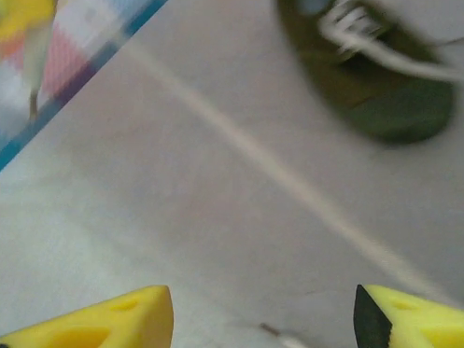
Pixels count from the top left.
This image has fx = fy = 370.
Gripper aimed at the green shoe at pixel (384, 80), within 4.9 centimeters?
[A] Yes
[B] No
B
In the direction the fingers point, how far is the green shoe at pixel (384, 80) ahead of the jaws?
[A] 14 centimeters
[B] 24 centimeters
B
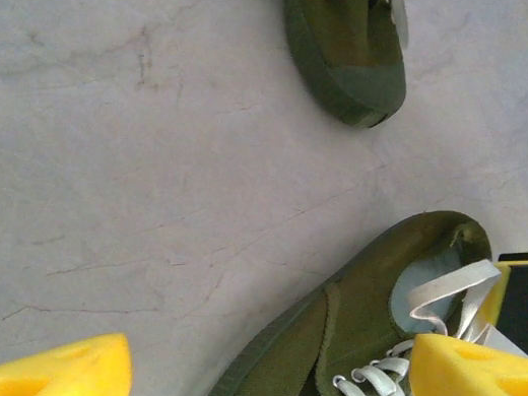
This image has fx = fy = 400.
In the direction the fingers point, how far is the green shoe at pixel (284, 394) ahead of the jaws?
[A] 12 centimeters
[B] 6 centimeters
B
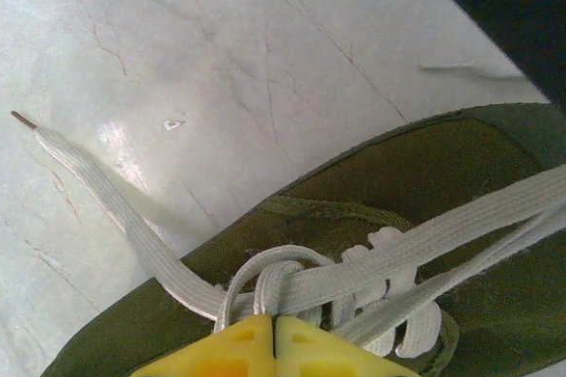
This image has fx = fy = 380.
In the direction the fingers point, how far is the green shoe at pixel (509, 322) ahead of the jaws?
[A] 2 centimeters
[B] 4 centimeters
B
